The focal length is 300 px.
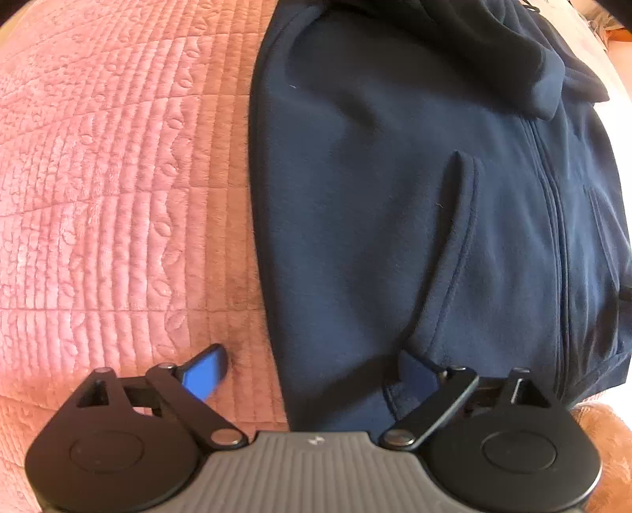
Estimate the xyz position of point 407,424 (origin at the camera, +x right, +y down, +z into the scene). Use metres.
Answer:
(0.023, 0.036, 0.061)

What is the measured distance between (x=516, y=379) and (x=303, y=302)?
7.9 centimetres

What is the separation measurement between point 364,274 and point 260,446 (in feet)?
0.240

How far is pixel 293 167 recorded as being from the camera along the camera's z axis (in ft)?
0.345

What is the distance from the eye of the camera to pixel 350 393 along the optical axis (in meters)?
0.107

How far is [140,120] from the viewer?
11.1cm

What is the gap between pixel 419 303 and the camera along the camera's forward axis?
11.3cm

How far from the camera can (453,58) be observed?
0.130 meters

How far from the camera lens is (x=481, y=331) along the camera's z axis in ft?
0.383

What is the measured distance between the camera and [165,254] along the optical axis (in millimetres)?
114

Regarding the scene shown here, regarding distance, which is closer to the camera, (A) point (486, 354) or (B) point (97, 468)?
(B) point (97, 468)

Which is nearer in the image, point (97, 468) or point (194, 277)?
point (97, 468)

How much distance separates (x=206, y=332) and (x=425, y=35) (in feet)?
0.681

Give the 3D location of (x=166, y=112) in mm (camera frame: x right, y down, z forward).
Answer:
(-70, -79, 114)

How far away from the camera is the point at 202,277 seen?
0.387ft

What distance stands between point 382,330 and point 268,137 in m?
0.087

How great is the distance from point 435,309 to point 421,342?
0.015 meters

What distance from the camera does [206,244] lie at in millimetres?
119

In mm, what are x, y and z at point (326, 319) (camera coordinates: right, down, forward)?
(5, 16, 106)

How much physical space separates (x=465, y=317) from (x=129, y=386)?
0.133 metres
